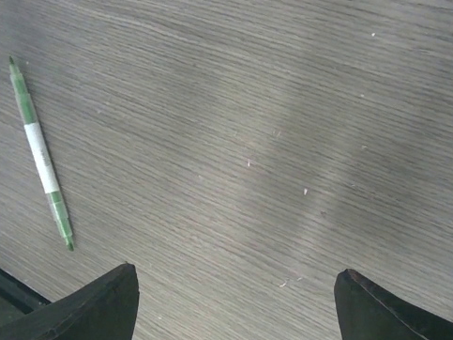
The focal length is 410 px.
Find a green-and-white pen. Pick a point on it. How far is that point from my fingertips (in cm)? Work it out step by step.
Where the fingertips would meet: at (235, 277), depth ≈ 14.9 cm
Green-and-white pen: at (45, 169), depth ≈ 28.6 cm
Ahead = object depth - fingertip depth = 28.6 - 14.9 = 13.7 cm
Right of the fingertips ≈ -13.8 cm
Down from the fingertips ≈ -6.0 cm
Straight-line distance = sqrt(ahead^2 + right^2 + down^2) = sqrt(13.7^2 + (-13.8)^2 + (-6.0)^2) = 20.4 cm
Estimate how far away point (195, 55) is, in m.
0.217
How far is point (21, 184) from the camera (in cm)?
30.9
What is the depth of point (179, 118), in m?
0.232
